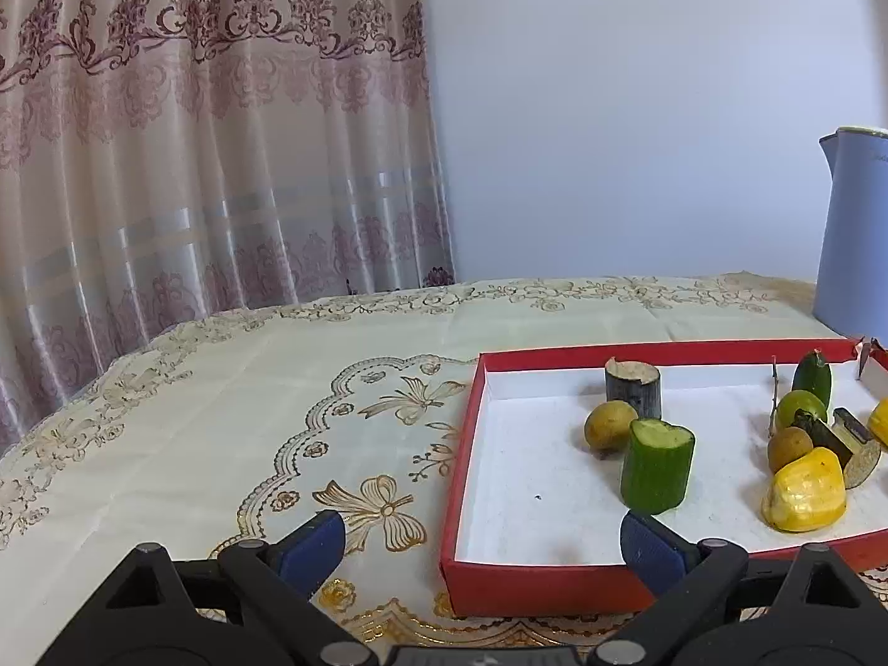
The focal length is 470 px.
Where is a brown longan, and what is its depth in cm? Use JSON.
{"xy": [609, 426], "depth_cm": 24.5}
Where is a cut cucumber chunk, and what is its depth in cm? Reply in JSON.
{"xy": [656, 466], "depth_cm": 20.4}
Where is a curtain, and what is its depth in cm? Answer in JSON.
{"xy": [174, 142], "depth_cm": 60.5}
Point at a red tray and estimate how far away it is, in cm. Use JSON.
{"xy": [463, 463], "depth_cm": 21.9}
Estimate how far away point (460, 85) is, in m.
1.058
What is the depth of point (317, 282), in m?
0.945
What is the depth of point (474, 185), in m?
1.193
